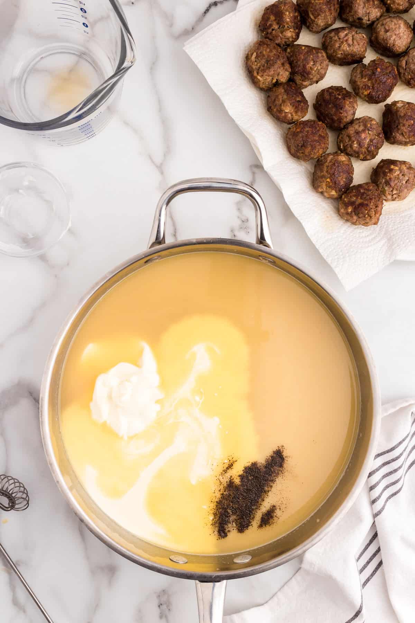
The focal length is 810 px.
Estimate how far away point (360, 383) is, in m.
0.715
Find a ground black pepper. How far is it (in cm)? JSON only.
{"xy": [245, 495], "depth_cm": 69.6}
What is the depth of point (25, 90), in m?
0.754
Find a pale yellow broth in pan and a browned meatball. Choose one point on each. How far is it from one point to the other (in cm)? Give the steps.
Pale yellow broth in pan: pixel (212, 396), depth ~ 70.1 cm
Browned meatball: pixel (267, 64), depth ~ 72.1 cm
Gap in the image plane ~ 29.8 cm
Depth gap = 72.1 - 70.1 = 2.0 cm
Total distance = sqrt(gap in the image plane**2 + depth gap**2) = sqrt(29.8**2 + 2.0**2) = 29.9 cm
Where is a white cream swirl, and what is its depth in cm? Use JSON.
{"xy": [127, 395], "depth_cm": 68.1}
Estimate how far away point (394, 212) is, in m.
0.756
